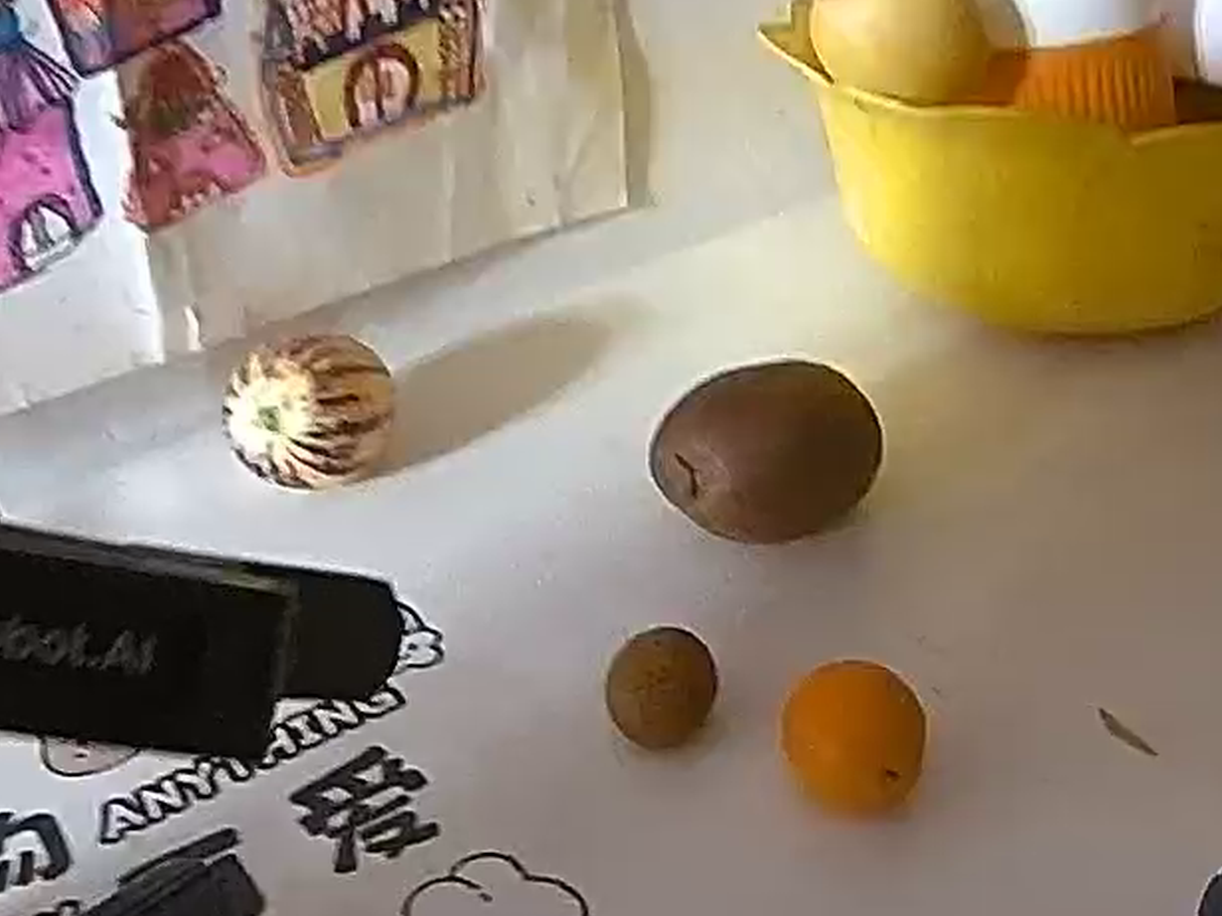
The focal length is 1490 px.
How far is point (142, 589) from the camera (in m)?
0.159
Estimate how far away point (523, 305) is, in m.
0.550
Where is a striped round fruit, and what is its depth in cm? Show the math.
Position in the image: (308, 410)
Opposite edges: (308, 336), (308, 489)
Apparent size = 489 - 336 = 153 px
True size ≈ 4.7 cm
Distance from the camera = focal length × true size / apparent size = 1490 × 4.7 / 153 = 45.8 cm
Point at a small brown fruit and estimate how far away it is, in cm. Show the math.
Position in the image: (662, 686)
Opposite edges: (661, 626), (661, 752)
Apparent size = 752 - 626 = 126 px
True size ≈ 3.0 cm
Distance from the camera = focal length × true size / apparent size = 1490 × 3.0 / 126 = 35.5 cm
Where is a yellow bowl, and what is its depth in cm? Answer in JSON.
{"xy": [1069, 205], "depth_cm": 44.8}
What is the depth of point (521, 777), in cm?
35.9
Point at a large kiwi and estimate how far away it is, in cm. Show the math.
Position in the image: (765, 454)
Opposite edges: (648, 453), (883, 453)
Apparent size = 883 - 648 = 235 px
True size ≈ 6.5 cm
Distance from the camera = focal length × true size / apparent size = 1490 × 6.5 / 235 = 41.2 cm
